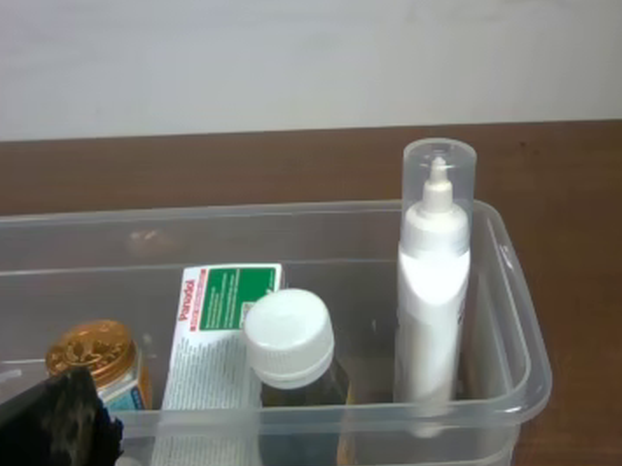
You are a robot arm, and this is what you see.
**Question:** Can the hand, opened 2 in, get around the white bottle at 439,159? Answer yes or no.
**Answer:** yes

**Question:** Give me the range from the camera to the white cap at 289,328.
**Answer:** I'd say 7.6 in.

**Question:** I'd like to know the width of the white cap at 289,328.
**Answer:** About 1.1 in.

